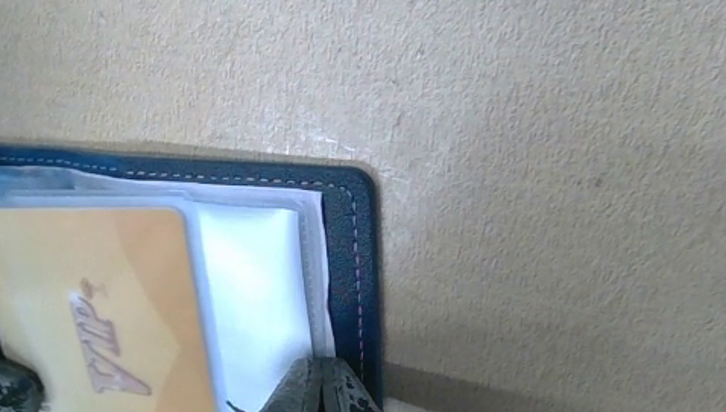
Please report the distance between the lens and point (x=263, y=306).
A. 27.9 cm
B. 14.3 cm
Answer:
B.
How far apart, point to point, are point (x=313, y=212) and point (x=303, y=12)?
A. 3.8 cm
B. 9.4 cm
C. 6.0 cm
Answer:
A.
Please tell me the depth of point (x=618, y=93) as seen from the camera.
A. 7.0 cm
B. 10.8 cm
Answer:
B.
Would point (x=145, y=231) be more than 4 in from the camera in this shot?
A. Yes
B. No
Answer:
A.
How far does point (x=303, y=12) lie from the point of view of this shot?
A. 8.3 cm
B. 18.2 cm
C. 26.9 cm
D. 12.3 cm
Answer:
D.
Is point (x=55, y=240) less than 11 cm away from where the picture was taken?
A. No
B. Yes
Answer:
A.
